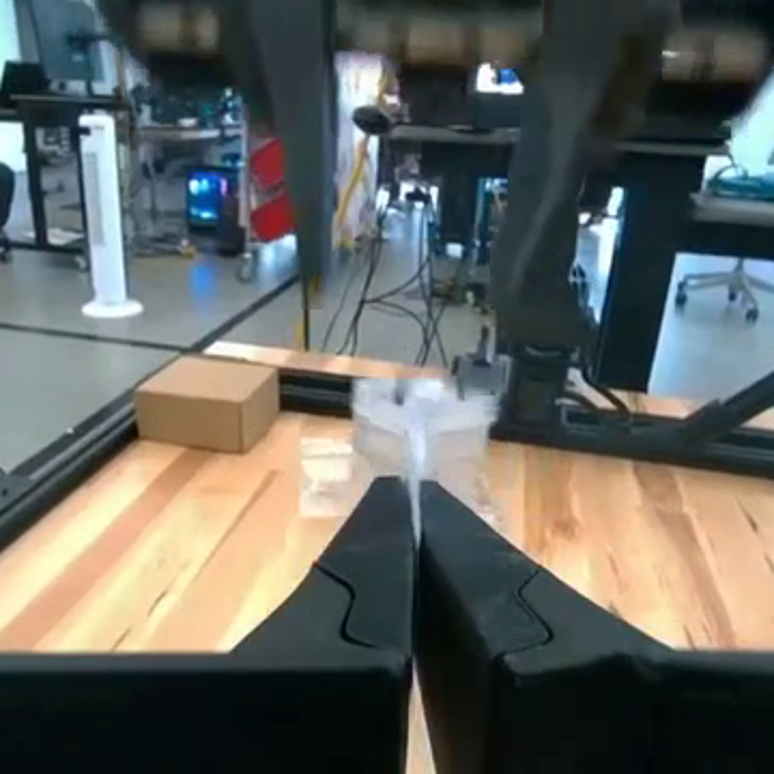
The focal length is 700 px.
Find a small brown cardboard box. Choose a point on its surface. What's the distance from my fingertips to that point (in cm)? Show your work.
Where the fingertips would meet: at (405, 515), depth ≈ 11.0 cm
Small brown cardboard box: at (209, 398), depth ≈ 63.4 cm
Forward = object depth - fingertip depth = 63.4 - 11.0 = 52.4 cm
Right of the fingertips ≈ -13.0 cm
Down from the fingertips ≈ -1.4 cm
Total distance = √(forward² + right² + down²) = √(52.4² + (-13.0)² + (-1.4)²) = 54.0 cm
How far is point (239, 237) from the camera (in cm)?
475.5
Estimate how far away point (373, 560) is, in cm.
7.6
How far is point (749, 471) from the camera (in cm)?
64.2
